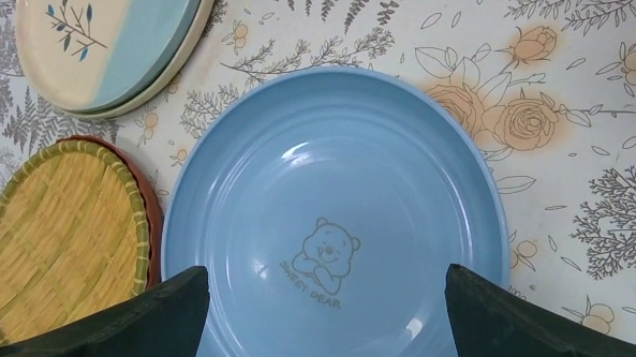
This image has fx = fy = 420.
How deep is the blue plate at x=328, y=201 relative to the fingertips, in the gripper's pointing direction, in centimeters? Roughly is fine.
9 cm
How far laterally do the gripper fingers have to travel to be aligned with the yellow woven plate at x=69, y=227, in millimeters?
Left by 202 mm
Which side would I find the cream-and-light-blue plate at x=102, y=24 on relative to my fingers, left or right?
Left
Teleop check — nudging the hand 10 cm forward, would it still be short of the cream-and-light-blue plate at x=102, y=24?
Yes
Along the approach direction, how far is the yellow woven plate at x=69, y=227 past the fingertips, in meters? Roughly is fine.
0.12 m
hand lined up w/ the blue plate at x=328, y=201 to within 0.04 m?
No
